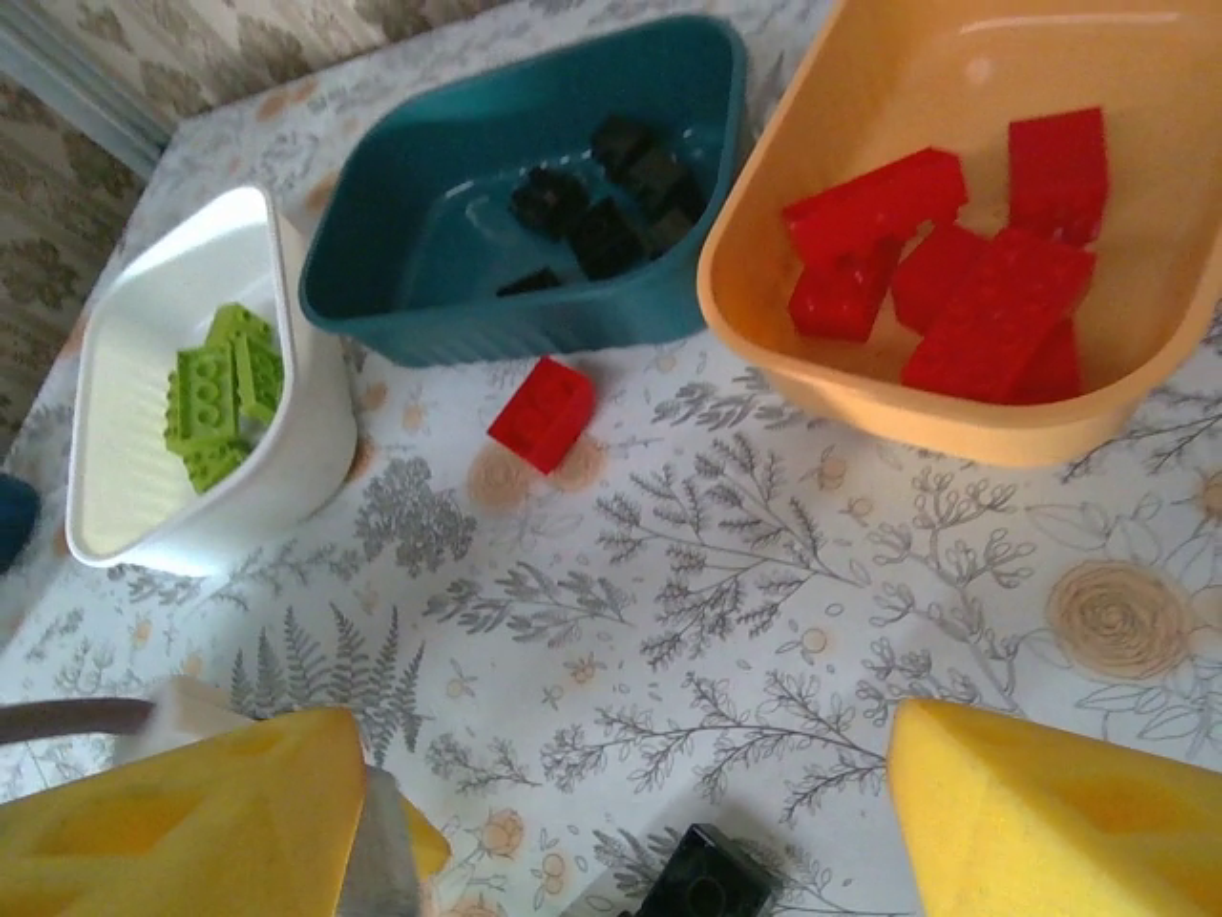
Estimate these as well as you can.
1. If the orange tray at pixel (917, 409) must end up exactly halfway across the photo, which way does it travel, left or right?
Left.
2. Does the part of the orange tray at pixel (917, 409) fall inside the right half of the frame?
Yes.
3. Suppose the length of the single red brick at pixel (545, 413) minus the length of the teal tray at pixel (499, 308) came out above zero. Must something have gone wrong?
Yes.
